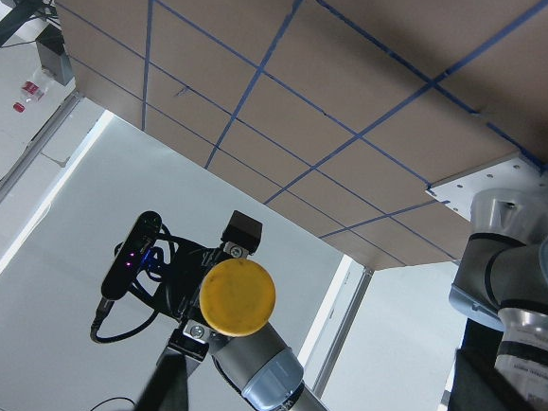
**Question:** Estimate the real-world distance between point (124,41) and point (283,389).
[1] 0.848 meters [2] 0.456 meters [3] 0.245 meters
**Answer:** 1

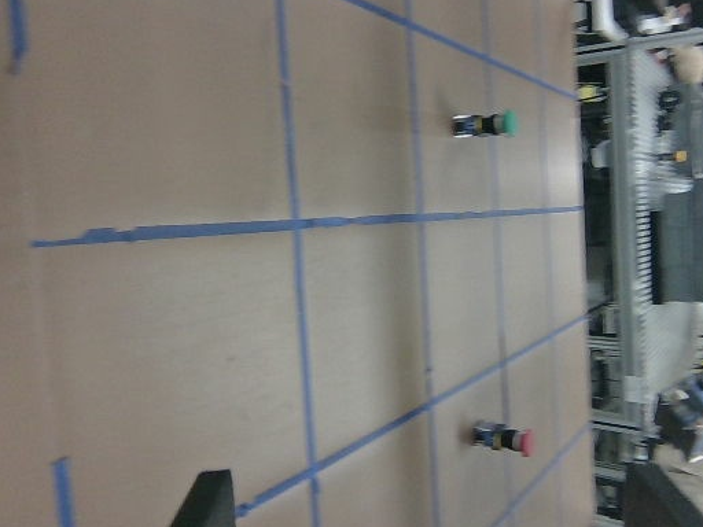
**Question:** Estimate the real-world distance between point (657,231) and point (382,271).
[1] 2.194 meters [2] 1.553 meters [3] 3.099 meters [4] 1.099 meters
**Answer:** 2

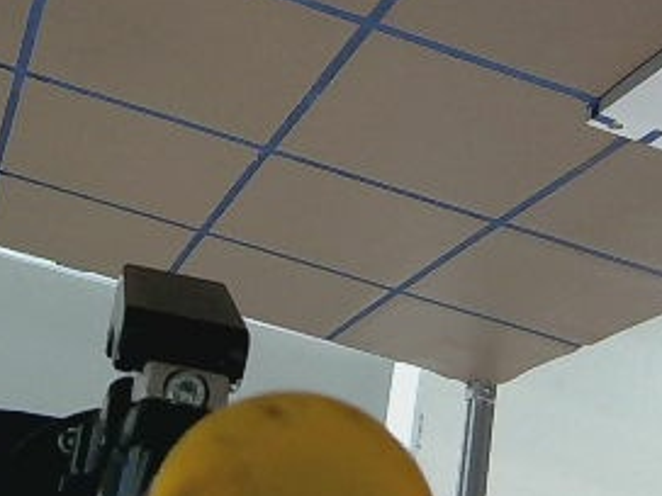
**Question:** Estimate the real-world distance between point (363,472) and point (327,455). Give it in m.
**Answer:** 0.005 meters

